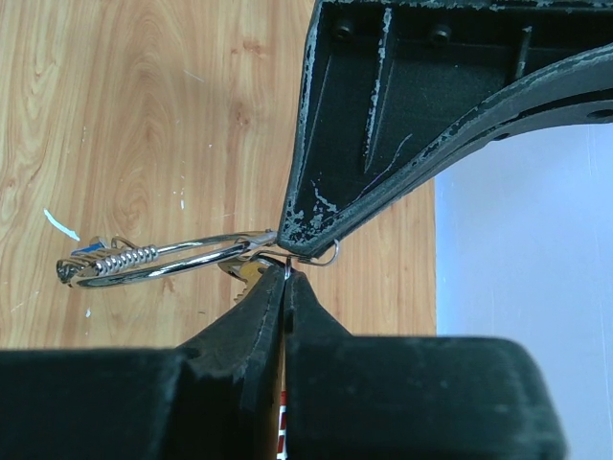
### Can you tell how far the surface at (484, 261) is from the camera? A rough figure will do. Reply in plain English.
The surface at (484, 261) sits 27 inches from the camera.

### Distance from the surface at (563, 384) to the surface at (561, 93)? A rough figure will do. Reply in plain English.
The distance of the surface at (561, 93) from the surface at (563, 384) is about 24 inches.

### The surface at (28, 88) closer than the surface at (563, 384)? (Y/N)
Y.

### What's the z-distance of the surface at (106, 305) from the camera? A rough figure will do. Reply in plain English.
The distance from the camera to the surface at (106, 305) is 13 inches.

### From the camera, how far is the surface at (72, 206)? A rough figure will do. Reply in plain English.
In camera coordinates, the surface at (72, 206) has a depth of 13 inches.

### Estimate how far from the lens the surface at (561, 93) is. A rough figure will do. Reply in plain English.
The camera is separated from the surface at (561, 93) by 5 inches.

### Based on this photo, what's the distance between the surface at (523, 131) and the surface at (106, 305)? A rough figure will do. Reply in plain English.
The segment joining the surface at (523, 131) and the surface at (106, 305) has a length of 13 inches.

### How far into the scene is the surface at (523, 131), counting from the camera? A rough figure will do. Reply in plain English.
The image puts the surface at (523, 131) at a depth of 6 inches.

